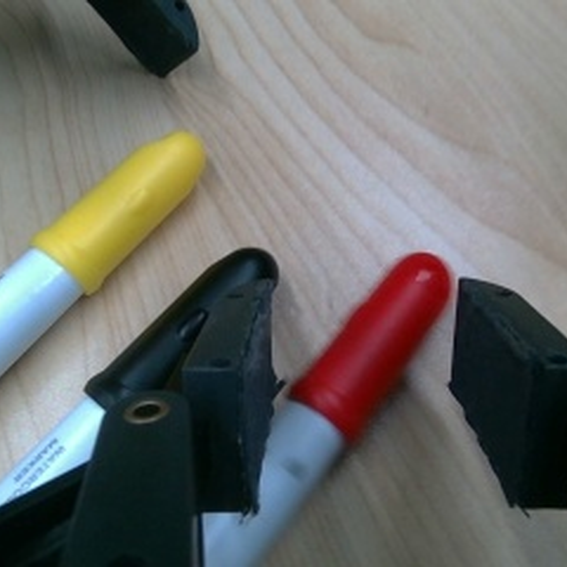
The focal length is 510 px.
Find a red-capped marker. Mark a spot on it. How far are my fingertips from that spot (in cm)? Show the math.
Where the fingertips would meet: at (360, 323), depth: about 11.2 cm
Red-capped marker: at (348, 383), depth: about 10.4 cm
Forward = object depth - fingertip depth = 10.4 - 11.2 = -0.8 cm
Right of the fingertips: about -0.3 cm
Down from the fingertips: about 1.2 cm
Total distance = sqrt(forward^2 + right^2 + down^2) = sqrt((-0.8)^2 + (-0.3)^2 + 1.2^2) = 1.5 cm
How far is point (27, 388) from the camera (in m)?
0.110
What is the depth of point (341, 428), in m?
0.102
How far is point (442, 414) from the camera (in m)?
0.114
